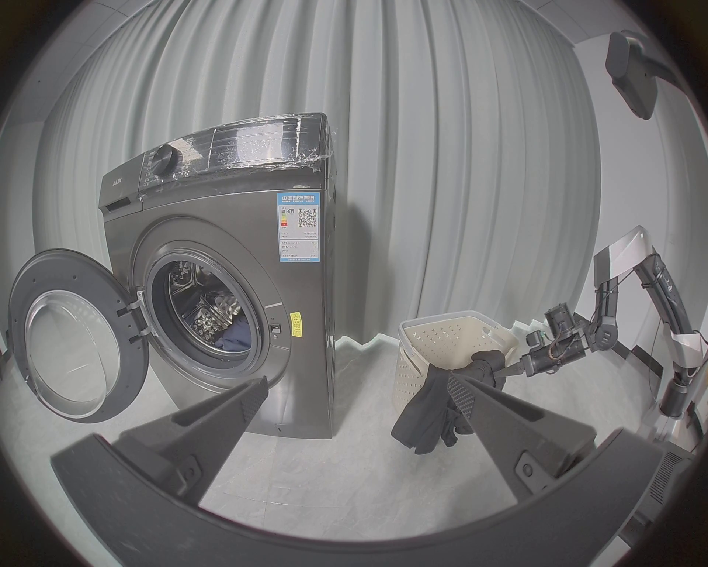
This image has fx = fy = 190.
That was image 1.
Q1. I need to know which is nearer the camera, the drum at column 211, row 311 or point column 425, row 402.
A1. Point column 425, row 402.

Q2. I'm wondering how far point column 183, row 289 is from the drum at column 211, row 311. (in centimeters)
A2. 14.1 cm.

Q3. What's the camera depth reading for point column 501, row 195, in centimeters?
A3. 82.3 cm.

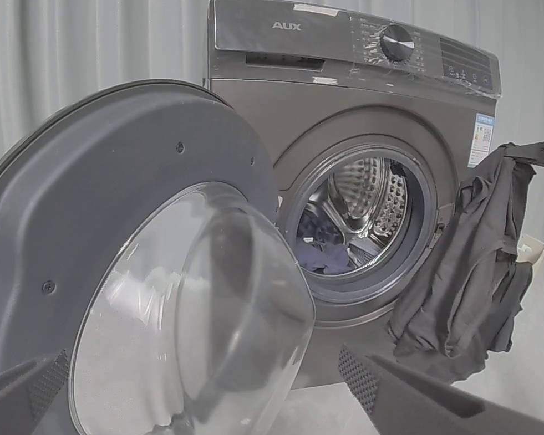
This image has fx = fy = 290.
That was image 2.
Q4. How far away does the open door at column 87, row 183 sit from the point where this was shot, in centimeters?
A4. 12.9 cm.

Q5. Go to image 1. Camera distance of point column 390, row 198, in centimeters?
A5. 82.0 cm.

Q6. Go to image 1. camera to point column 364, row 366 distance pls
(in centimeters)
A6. 87.2 cm.

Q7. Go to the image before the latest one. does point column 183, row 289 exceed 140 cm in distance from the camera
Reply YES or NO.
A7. NO.

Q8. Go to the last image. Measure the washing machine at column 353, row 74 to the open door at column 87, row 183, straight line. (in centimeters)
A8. 42.7 cm.

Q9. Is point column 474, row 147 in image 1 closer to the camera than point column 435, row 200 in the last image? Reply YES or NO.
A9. NO.

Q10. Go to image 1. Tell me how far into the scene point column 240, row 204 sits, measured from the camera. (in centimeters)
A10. 26.5 cm.

